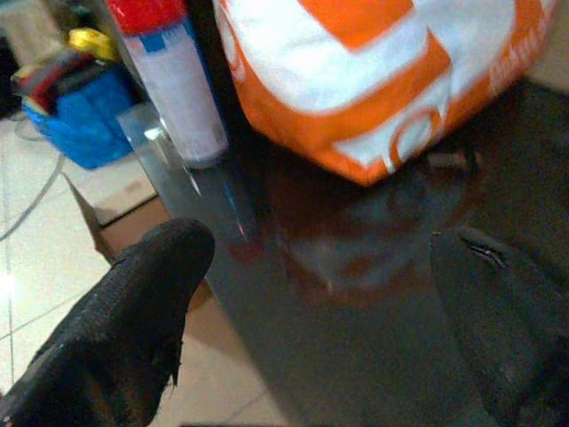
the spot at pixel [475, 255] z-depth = 0.079 m
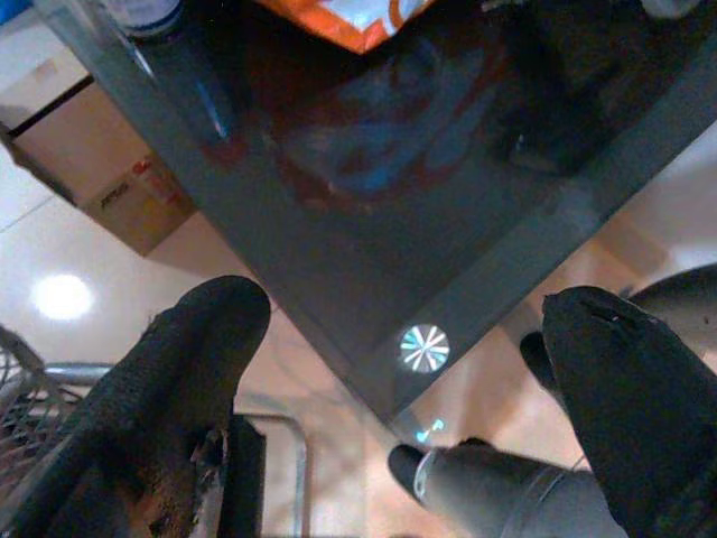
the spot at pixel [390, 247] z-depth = 0.293 m
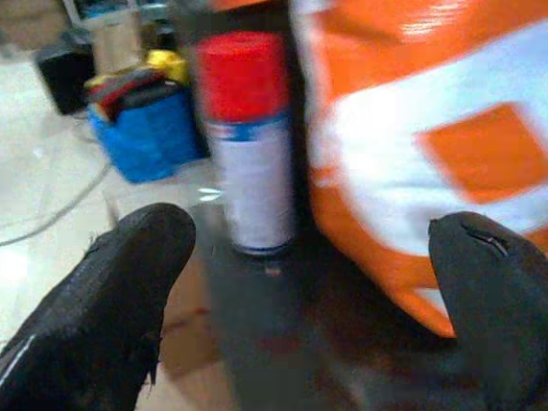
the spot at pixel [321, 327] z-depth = 0.324 m
